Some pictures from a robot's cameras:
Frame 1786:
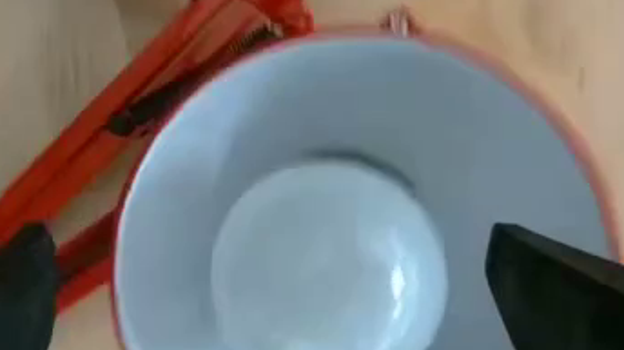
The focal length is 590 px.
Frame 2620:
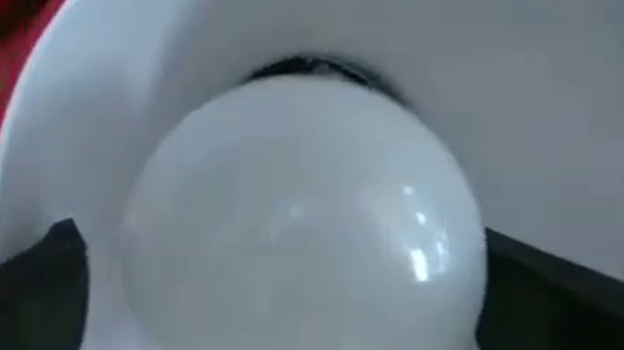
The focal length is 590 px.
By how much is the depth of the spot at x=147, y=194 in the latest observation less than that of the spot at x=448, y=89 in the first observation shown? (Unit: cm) 6.2
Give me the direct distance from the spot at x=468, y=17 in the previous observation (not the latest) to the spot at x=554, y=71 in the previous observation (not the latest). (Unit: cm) 4.7
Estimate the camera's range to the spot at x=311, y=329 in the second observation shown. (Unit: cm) 8.8
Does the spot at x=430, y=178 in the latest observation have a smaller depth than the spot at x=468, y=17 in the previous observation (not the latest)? yes
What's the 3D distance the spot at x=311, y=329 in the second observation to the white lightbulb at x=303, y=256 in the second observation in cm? 1.1
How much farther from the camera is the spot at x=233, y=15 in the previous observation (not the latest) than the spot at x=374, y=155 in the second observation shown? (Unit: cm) 13.0
